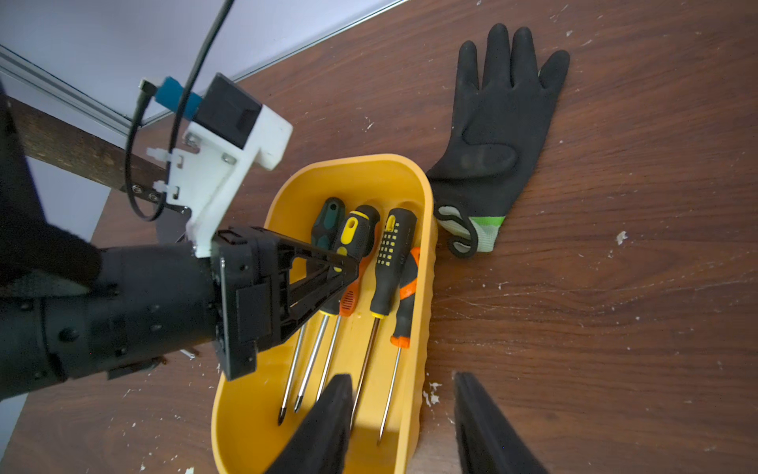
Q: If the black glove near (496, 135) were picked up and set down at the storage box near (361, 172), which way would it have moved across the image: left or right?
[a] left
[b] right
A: a
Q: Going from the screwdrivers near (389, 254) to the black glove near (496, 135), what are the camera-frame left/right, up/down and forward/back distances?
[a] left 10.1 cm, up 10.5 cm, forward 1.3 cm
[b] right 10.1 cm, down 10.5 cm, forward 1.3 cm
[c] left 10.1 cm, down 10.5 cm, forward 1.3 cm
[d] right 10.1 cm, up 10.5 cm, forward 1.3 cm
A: d
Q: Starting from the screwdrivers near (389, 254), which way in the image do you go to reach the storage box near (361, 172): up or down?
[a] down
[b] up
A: b
